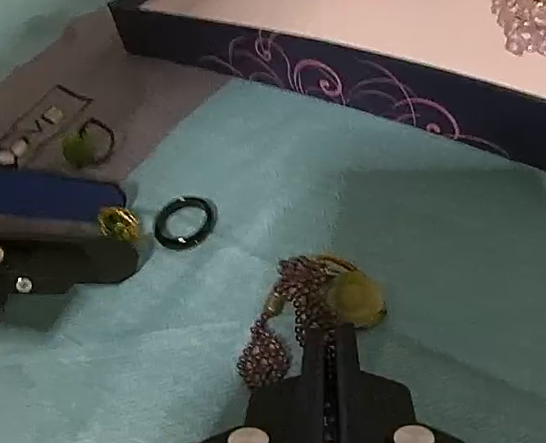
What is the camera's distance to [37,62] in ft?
0.98

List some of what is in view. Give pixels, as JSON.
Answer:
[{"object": "purple beaded chain", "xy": [276, 350]}]

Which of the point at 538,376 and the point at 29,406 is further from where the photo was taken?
the point at 29,406

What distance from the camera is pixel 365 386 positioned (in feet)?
0.31

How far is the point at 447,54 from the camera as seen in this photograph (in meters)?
0.21

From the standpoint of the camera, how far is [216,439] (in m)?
0.08

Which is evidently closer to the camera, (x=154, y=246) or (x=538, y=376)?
(x=538, y=376)

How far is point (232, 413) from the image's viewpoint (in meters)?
0.13

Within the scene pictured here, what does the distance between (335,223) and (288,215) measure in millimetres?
17

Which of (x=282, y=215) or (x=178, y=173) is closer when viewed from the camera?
(x=282, y=215)

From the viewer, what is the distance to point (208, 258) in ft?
0.55

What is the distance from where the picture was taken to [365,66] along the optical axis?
0.18 metres

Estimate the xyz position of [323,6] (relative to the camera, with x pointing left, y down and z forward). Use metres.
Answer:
(-0.026, -0.120, 0.261)

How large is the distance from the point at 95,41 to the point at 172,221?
18.2cm

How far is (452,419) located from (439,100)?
10.9 centimetres

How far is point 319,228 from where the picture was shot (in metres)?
0.17

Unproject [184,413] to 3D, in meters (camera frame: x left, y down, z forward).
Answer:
(0.026, 0.054, 0.133)

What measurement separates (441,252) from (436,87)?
0.195 feet
